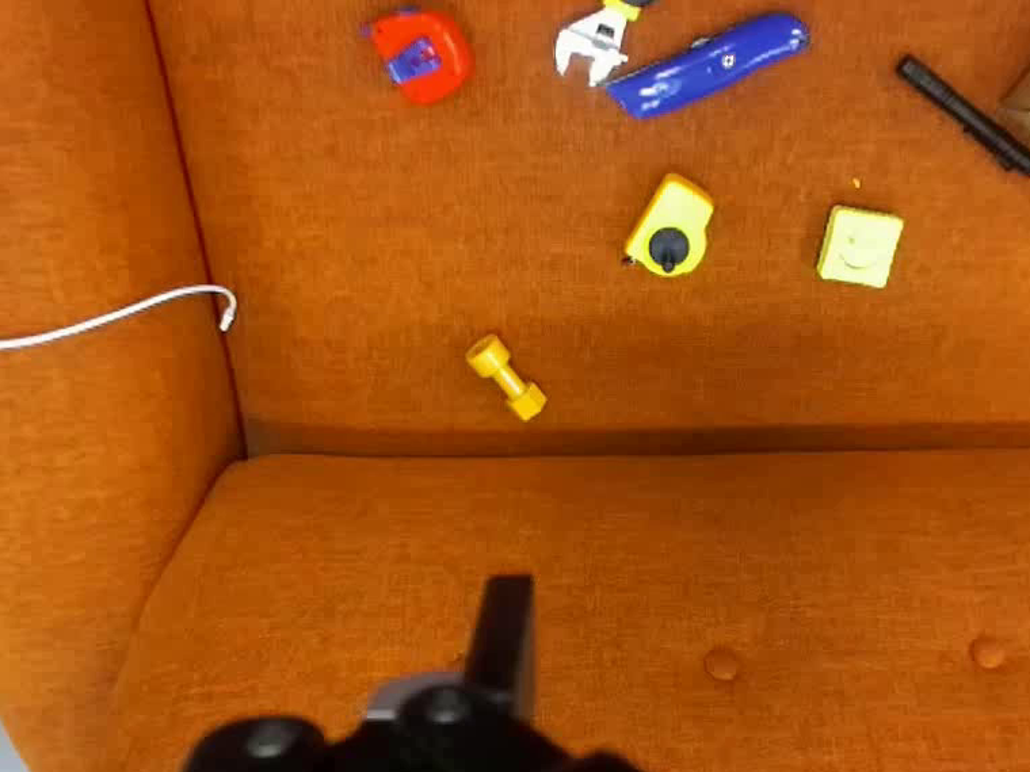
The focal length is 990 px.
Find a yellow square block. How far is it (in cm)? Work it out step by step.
Position in the image: (859, 247)
Endpoints: (852, 283), (868, 210)
Apparent size = sqrt((868 - 852)**2 + (283 - 210)**2) = 75 px
Physical size ~ 5.3 cm
Depth = focal length * physical size / apparent size = 990 * 5.3 / 75 = 70.0 cm
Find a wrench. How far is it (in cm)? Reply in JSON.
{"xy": [591, 42], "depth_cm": 67.4}
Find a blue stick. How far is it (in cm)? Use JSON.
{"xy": [708, 65], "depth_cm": 67.0}
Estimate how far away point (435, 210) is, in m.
0.72
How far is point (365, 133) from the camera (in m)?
0.70
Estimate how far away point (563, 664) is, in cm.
62.2
